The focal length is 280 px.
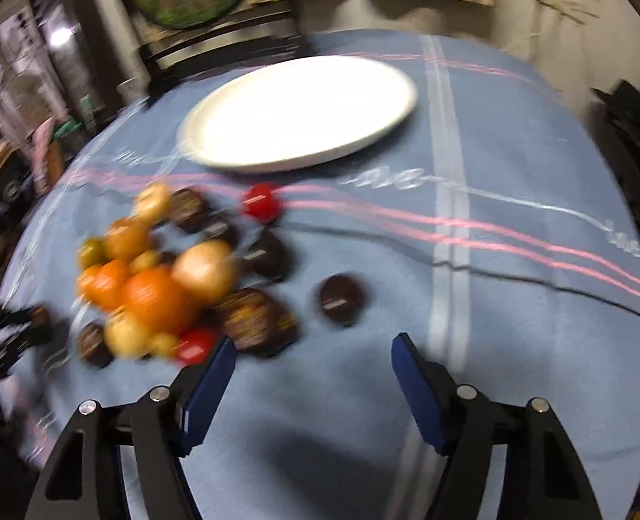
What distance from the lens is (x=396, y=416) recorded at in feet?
0.402

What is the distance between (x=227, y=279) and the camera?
0.166 m

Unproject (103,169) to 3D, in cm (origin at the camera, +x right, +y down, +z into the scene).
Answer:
(-35.2, -15.2, 32.8)

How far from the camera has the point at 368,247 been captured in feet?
0.570

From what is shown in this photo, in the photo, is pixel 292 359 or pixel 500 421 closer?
pixel 500 421

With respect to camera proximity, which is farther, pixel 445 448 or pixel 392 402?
pixel 392 402

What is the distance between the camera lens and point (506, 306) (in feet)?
0.445

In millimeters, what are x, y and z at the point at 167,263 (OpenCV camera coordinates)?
(-113, 2, 181)

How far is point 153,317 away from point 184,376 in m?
0.062

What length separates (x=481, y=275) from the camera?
0.151 m

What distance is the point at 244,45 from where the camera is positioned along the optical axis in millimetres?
382

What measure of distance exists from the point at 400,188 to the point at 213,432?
0.214 metres

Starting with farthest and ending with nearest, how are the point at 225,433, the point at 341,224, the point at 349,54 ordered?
the point at 349,54 > the point at 341,224 > the point at 225,433

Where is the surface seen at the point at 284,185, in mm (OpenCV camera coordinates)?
(-30, -63, 225)

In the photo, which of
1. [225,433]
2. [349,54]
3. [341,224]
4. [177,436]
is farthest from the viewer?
[349,54]

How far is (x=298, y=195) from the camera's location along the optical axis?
8.43 inches

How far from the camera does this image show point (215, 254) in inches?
6.63

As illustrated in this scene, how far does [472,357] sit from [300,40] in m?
0.495

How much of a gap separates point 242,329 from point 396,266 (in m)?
0.097

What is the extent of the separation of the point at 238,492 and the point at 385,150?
27.9 cm

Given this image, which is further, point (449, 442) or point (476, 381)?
point (476, 381)

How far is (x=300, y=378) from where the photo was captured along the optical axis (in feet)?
0.468

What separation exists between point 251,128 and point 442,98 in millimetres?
225
